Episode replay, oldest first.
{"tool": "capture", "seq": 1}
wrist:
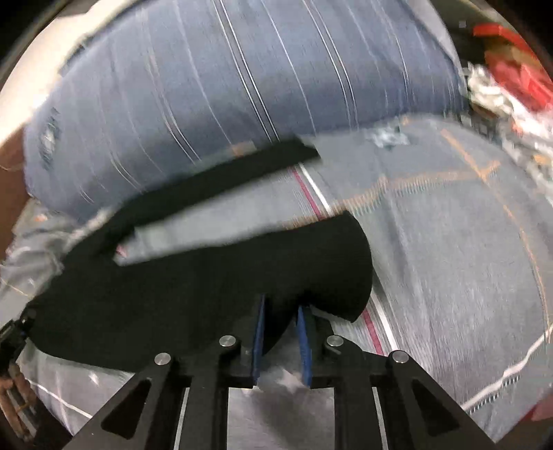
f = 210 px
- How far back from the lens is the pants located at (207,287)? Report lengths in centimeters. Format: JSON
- {"result_cm": 16.3}
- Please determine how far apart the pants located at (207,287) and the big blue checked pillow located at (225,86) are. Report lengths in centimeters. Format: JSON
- {"result_cm": 32.6}
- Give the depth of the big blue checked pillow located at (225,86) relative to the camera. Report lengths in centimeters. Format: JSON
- {"result_cm": 28.1}
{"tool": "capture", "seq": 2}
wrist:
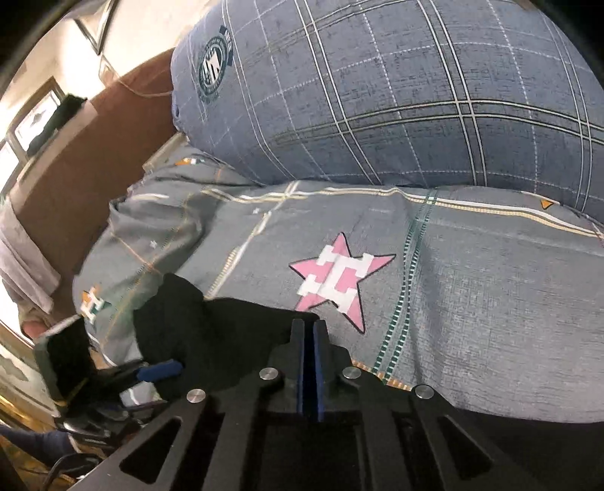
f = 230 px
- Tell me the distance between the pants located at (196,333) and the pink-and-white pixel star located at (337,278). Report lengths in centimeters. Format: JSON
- {"result_cm": 14.6}
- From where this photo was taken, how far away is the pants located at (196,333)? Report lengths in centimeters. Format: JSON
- {"result_cm": 20.8}
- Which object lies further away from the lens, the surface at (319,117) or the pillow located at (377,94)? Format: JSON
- {"result": "surface at (319,117)"}
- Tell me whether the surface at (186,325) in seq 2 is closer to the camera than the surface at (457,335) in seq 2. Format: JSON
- {"result": false}
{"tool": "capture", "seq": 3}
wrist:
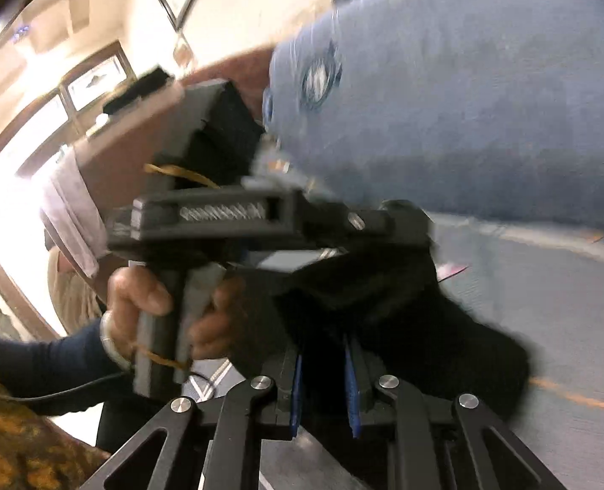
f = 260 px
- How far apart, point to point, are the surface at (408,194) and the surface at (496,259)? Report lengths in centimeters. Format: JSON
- {"result_cm": 22.2}
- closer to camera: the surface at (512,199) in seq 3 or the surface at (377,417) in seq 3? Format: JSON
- {"result": "surface at (377,417) in seq 3"}
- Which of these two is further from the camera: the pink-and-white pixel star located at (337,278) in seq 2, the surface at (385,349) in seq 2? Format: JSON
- {"result": "pink-and-white pixel star located at (337,278) in seq 2"}
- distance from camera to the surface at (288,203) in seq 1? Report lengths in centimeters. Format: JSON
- {"result_cm": 20.8}
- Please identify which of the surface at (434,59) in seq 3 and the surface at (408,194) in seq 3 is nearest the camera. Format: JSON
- {"result": "surface at (434,59) in seq 3"}
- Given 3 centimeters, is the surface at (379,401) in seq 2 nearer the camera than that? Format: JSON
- {"result": false}
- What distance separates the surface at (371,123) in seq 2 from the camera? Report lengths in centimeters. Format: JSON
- {"result_cm": 23.8}
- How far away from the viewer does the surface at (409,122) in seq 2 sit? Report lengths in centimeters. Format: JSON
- {"result_cm": 20.8}
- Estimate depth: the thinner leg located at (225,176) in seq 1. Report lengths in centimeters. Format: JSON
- {"result_cm": 26.8}
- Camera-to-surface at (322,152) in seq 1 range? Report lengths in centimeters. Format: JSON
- {"result_cm": 26.4}
